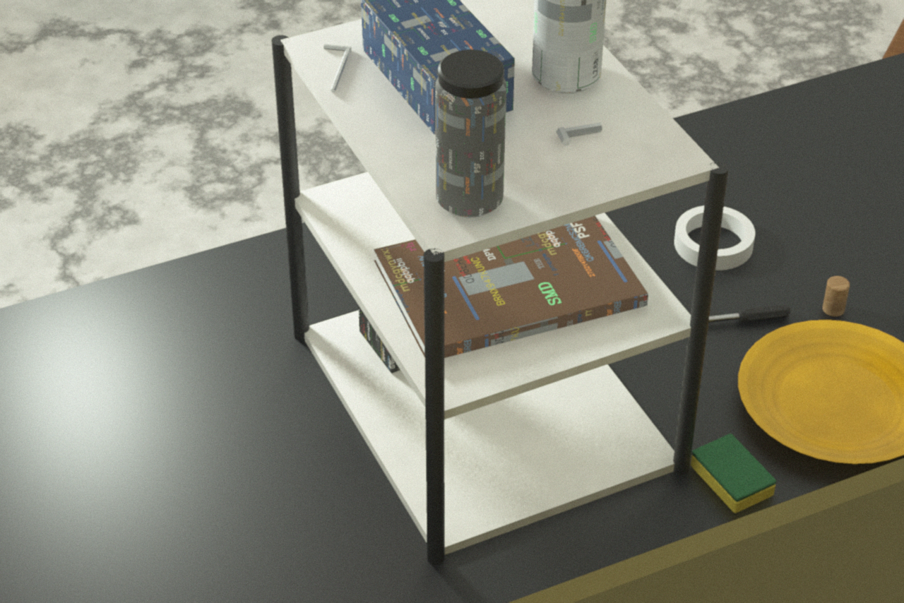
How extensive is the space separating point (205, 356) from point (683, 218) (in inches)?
25.20

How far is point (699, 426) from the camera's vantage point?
2115mm

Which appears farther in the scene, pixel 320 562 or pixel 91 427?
pixel 91 427

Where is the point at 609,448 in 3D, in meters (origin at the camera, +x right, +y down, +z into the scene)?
(0.179, 0.166, 2.072)

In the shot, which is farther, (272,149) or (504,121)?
(272,149)

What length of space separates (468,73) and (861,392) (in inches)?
30.17

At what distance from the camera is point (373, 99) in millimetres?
1858

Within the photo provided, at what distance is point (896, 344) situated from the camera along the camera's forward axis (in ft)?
7.172

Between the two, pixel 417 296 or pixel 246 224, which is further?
pixel 246 224

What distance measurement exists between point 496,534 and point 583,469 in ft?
0.431

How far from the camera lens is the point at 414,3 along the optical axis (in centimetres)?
187.2

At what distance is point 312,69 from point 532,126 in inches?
9.65

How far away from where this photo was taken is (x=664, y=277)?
90.85 inches

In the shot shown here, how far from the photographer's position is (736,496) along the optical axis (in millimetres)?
2001

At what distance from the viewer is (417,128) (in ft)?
5.979

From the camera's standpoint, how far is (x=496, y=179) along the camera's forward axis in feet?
5.561

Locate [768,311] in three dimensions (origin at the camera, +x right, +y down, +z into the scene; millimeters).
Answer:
(388, 12, 2240)
